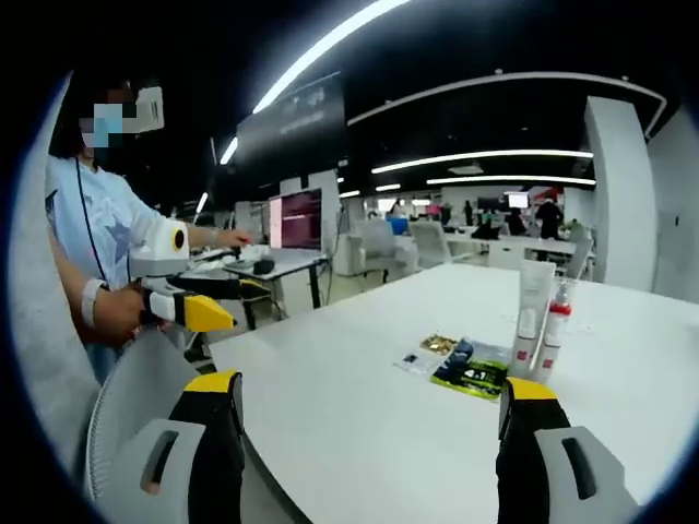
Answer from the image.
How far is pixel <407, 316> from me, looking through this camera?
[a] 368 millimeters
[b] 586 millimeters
[b]
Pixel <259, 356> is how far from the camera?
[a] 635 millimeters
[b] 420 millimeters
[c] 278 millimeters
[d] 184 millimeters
[b]
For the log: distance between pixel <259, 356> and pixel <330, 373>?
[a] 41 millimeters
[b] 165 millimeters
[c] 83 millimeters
[b]
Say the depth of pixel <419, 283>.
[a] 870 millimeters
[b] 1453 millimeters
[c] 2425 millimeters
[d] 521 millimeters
[a]
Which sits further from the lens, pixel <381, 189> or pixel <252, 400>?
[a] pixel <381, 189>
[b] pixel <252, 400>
[a]
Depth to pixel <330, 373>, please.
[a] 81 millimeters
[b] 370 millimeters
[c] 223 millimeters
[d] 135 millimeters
[b]
